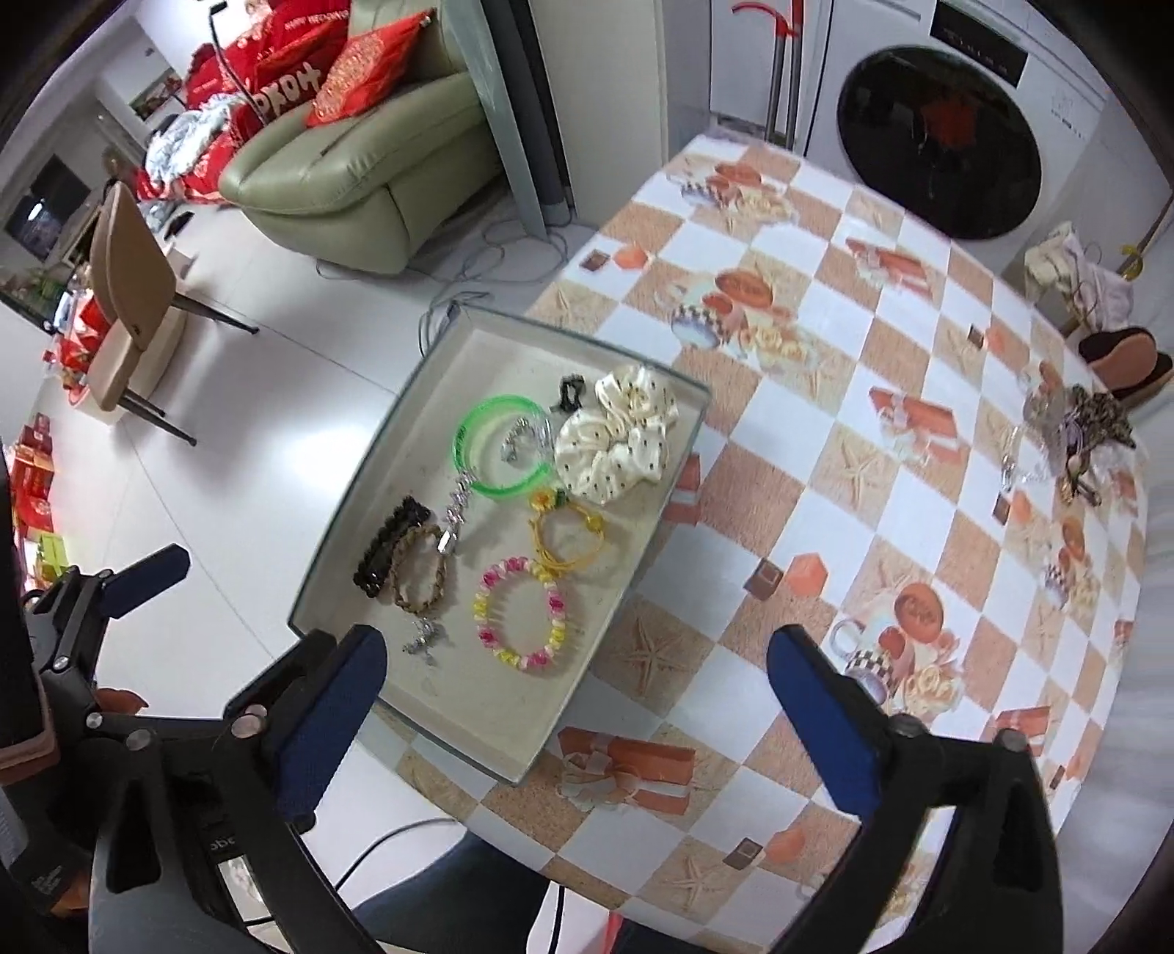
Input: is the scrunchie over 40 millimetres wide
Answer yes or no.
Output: yes
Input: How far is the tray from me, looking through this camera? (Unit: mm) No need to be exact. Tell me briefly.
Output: 282 millimetres or so.
